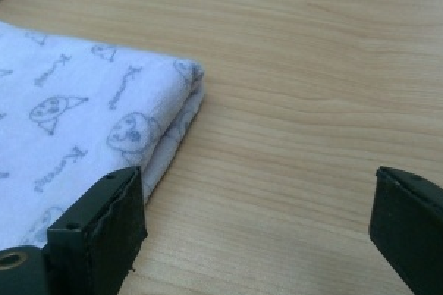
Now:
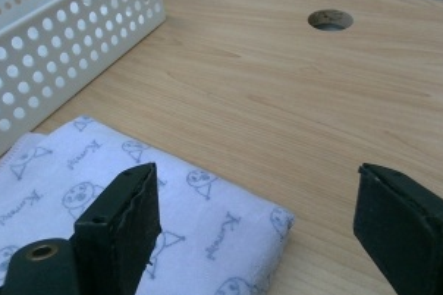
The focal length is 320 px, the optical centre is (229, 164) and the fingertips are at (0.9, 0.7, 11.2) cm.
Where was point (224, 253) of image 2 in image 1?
[125, 98]
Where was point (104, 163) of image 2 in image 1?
[5, 51]
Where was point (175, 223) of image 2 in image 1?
[78, 88]
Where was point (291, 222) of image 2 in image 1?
[198, 70]
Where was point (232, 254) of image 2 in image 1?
[131, 97]
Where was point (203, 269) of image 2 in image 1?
[105, 119]
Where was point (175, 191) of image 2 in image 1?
[79, 60]
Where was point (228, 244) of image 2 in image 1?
[128, 90]
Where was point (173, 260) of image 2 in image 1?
[75, 118]
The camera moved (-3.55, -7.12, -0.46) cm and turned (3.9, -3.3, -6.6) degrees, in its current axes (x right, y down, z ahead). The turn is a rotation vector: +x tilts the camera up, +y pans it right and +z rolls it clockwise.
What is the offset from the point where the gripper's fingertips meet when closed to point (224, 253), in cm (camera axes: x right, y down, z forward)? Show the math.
In image 1: (125, 98)
Lens distortion: small
Corrected for the turn = (125, 98) rotated by (-3.9, 3.3, 6.6) degrees = (153, 111)
Disparity in y = 111 - 253 = -142 px
Pixels from centre = 111 - 164 = -53 px
Depth = (focal length * move down - pixels from centre * move ahead) / disparity = (320 * (-7.12) - (-53) * (-0.46)) / (-142) = (-2278.4 - 24.38) / (-142) = -2302.78 / (-142) = 16.2 cm
Right of the camera = (x - centre x) * depth / focal length = (224 - 229) * 16.2 / 320 = -0.3 cm
Down from the camera = (y - centre y) * depth / focal length = (253 - 164) * 16.2 / 320 = 4.5 cm
Offset = (right, down, depth) - fingertips = (-0.3, 4.5, 16.2) - (0.9, 0.7, 11.2) = (-1.2, 3.8, 5.0) cm
Is that point where the fingertips would close? no
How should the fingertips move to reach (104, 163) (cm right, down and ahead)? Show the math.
In image 1: (5, 51)
Lens distortion: small
Corrected for the turn = (5, 51) rotated by (-3.9, 3.3, 6.6) degrees = (48, 56)
Disparity in y = 56 - 163 = -107 px
Pixels from centre = 56 - 164 = -108 px
Depth = (focal length * move down - pixels from centre * move ahead) / disparity = (320 * (-7.12) - (-108) * (-0.46)) / (-107) = (-2278.4 - 49.68) / (-107) = -2328.08 / (-107) = 21.8 cm
Right of the camera = (x - centre x) * depth / focal length = (104 - 229) * 21.8 / 320 = -8.5 cm
Down from the camera = (y - centre y) * depth / focal length = (163 - 164) * 21.8 / 320 = -0.1 cm
Offset = (right, down, depth) - fingertips = (-8.5, -0.1, 21.8) - (0.9, 0.7, 11.2) = (-9.4, -0.8, 10.6) cm
Is that point where the fingertips would close? no
